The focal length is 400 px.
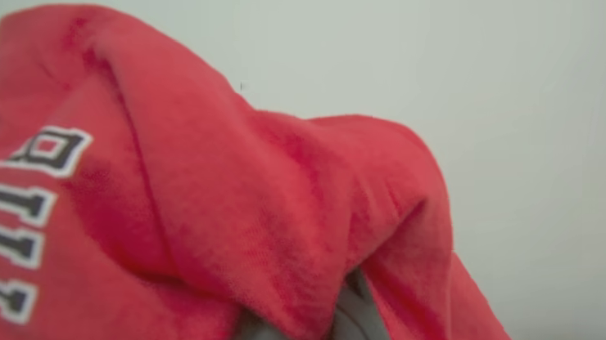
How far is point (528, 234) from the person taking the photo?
670 millimetres

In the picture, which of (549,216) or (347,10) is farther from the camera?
(549,216)

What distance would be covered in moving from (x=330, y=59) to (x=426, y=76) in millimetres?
144

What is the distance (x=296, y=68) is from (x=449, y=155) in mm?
272

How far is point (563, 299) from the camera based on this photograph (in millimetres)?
707

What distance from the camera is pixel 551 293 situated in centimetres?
70.3

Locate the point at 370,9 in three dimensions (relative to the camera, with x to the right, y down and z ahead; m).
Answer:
(0.093, -0.220, 0.568)

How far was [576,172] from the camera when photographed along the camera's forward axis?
648 mm

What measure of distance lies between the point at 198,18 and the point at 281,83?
135 mm

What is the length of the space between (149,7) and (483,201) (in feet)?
1.87

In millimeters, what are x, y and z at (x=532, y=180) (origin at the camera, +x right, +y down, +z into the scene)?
(380, 16, 647)

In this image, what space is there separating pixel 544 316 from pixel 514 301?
0.261ft

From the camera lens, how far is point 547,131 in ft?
2.06

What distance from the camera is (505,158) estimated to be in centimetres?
63.6

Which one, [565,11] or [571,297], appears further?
[571,297]

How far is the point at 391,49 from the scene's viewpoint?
58.3 centimetres

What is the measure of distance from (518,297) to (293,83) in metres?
0.56

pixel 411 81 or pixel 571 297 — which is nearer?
pixel 411 81

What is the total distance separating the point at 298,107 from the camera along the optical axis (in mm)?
592

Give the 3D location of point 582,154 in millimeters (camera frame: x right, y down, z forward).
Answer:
(463, -27, 642)

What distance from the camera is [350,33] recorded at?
22.58 inches
